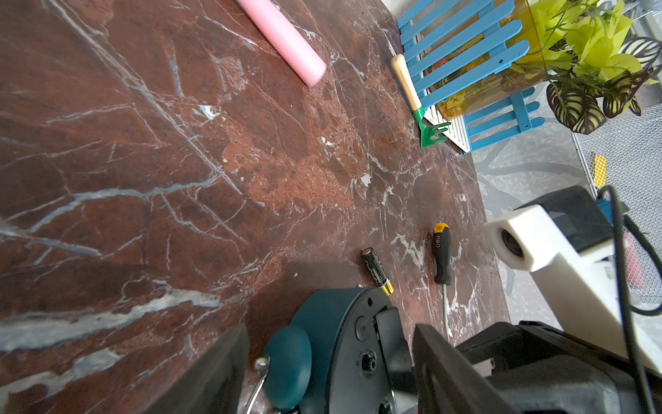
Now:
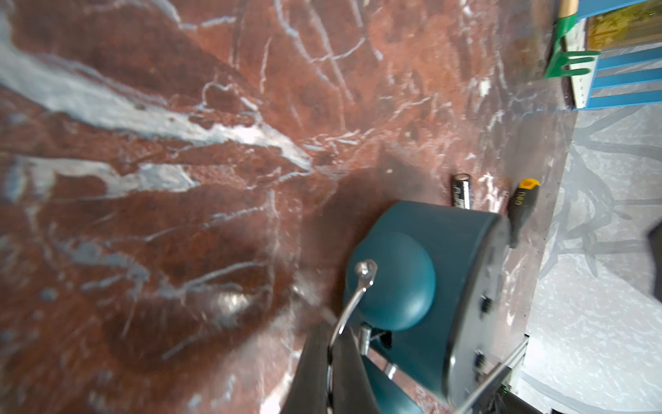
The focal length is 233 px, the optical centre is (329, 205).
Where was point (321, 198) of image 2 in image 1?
[235, 322]
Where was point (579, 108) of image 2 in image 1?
[467, 152]
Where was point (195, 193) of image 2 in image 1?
[121, 364]
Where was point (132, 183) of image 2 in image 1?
[68, 377]
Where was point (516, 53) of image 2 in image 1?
[386, 146]
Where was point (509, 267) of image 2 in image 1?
[462, 300]
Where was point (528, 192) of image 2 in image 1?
[442, 234]
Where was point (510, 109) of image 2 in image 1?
[398, 181]
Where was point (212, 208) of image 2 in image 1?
[136, 370]
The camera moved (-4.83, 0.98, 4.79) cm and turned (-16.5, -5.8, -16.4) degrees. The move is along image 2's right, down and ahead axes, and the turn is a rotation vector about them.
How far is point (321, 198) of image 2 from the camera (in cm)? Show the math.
Same point in image 1: (235, 322)
Lens distortion: small, but non-square pixels can throw off triangulation
Depth ≈ 10.8 cm
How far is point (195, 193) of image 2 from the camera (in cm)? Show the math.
Same point in image 1: (121, 364)
Lens distortion: small, but non-square pixels can throw off triangulation
Depth ≈ 7.5 cm
